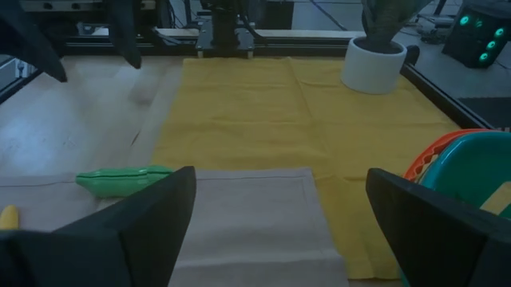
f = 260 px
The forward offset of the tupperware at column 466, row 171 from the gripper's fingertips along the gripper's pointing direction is 0.115 meters.
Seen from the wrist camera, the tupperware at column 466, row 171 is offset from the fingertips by 0.183 meters right.
